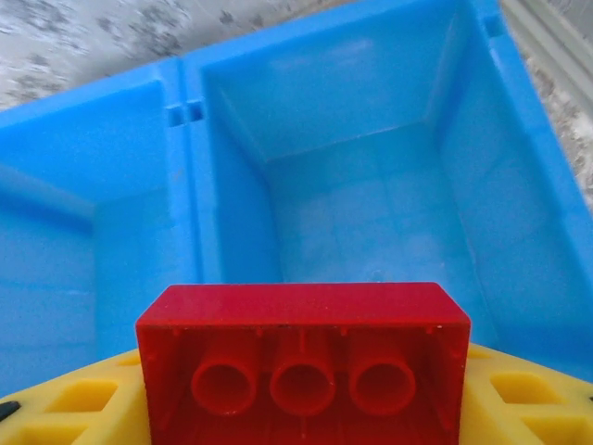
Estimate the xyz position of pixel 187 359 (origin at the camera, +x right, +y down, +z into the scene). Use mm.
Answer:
(-21, 26, 70)

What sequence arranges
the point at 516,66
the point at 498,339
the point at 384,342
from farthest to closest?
the point at 498,339 > the point at 516,66 > the point at 384,342

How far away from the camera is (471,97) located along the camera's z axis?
182 mm

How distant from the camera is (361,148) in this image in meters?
0.271

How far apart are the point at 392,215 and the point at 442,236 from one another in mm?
36

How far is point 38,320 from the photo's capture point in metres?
0.235

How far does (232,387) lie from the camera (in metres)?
0.067

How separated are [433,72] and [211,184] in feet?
0.484

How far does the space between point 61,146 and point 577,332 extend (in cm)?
28.2

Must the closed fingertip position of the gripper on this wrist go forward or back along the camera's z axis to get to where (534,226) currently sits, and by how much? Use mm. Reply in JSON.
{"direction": "forward", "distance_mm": 57}

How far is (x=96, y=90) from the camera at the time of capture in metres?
0.192

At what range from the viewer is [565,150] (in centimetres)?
24.8

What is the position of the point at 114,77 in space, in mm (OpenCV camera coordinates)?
(-98, -78, 192)

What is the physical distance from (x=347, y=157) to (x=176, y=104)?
0.135 m

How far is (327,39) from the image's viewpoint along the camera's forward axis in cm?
18.2

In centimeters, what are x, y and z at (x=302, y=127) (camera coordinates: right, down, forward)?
(0.3, -6.6, 25.0)

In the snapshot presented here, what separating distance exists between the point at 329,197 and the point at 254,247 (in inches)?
3.23

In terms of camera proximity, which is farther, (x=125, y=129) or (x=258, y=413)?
(x=125, y=129)

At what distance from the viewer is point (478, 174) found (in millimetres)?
194

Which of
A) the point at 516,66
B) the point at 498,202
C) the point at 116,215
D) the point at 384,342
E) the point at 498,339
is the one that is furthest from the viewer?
the point at 116,215

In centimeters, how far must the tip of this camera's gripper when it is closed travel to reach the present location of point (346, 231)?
17.0

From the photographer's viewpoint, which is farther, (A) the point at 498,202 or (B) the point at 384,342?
(A) the point at 498,202

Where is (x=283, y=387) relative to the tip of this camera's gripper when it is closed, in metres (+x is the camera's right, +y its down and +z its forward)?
(-0.004, -0.006, -0.028)

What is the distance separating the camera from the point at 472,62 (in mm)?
173

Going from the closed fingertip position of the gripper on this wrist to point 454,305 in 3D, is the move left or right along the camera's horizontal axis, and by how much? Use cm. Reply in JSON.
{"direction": "right", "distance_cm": 2.8}

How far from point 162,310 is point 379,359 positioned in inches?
1.56

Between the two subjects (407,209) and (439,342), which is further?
(407,209)
